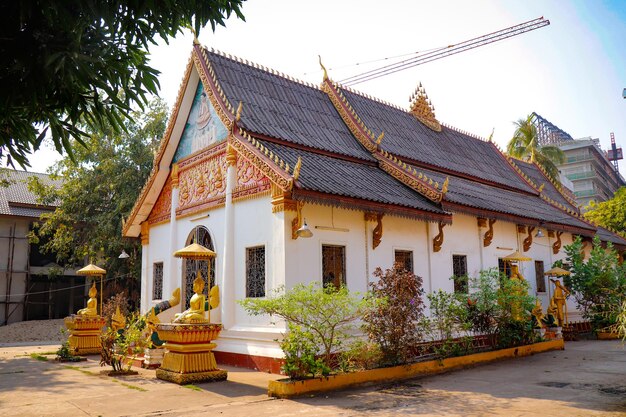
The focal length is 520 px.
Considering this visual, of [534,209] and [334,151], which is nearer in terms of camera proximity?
[334,151]

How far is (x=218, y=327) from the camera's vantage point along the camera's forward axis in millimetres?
9453

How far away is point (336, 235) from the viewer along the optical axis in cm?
1106

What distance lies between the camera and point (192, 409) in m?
7.14

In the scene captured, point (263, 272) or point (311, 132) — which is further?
point (311, 132)

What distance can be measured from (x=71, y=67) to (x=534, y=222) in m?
14.9

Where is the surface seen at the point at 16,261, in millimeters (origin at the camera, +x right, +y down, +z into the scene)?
(-14997, 2681, 26469)

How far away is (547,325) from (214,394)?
1046 cm

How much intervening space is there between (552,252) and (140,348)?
1443cm

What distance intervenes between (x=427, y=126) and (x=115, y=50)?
15488mm

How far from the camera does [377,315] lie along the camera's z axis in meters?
9.09

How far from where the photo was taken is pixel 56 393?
337 inches

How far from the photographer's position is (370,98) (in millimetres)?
17594

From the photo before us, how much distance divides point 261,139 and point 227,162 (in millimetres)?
946

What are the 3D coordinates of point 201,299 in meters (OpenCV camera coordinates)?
(-2.04, 1.67, 9.59)

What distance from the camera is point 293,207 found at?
10258mm

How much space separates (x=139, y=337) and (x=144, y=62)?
7343 millimetres

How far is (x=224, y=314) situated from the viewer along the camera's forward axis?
36.7 ft

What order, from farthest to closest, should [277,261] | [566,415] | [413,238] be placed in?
[413,238]
[277,261]
[566,415]

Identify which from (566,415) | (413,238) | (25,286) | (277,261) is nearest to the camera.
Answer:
(566,415)

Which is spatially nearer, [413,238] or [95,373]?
[95,373]

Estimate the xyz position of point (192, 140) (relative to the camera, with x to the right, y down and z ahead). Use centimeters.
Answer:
(-316, -179, 1374)

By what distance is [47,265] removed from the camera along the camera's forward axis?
2752 centimetres
